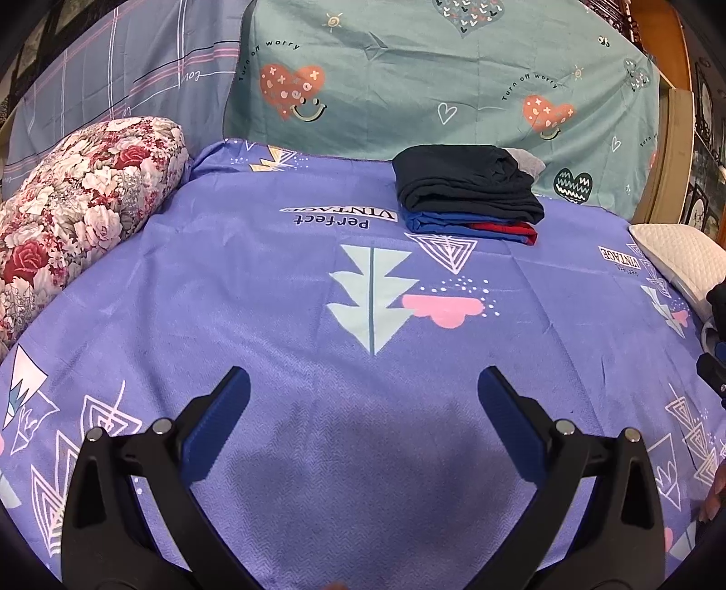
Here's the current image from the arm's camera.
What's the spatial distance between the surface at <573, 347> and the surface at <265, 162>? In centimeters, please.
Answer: about 62.6 centimeters
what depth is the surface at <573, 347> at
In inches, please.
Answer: about 9.3 inches
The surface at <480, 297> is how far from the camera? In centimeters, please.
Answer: about 30.0 centimeters
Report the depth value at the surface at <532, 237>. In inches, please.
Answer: about 15.4 inches
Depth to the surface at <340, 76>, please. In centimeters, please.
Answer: about 45.7 centimeters
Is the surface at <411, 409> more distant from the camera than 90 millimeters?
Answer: yes
